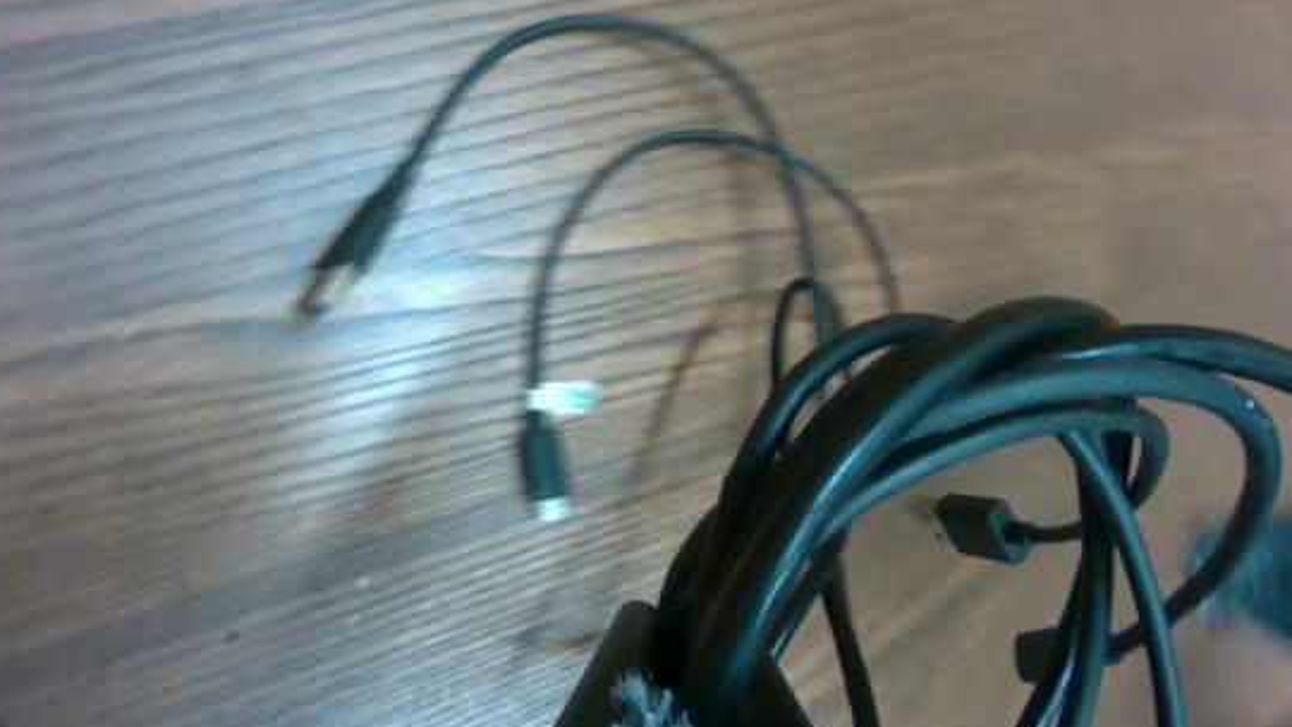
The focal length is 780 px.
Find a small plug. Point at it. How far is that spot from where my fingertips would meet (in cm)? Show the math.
Where the fingertips would meet: at (693, 647), depth ~ 9.5 cm
Small plug: at (541, 462), depth ~ 24.1 cm
Forward = object depth - fingertip depth = 24.1 - 9.5 = 14.6 cm
Right of the fingertips ~ -4.8 cm
Down from the fingertips ~ -0.6 cm
Straight-line distance = sqrt(forward**2 + right**2 + down**2) = sqrt(14.6**2 + (-4.8)**2 + (-0.6)**2) = 15.4 cm
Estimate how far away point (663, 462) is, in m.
0.262
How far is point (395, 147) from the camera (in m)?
0.223
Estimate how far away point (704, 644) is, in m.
0.074
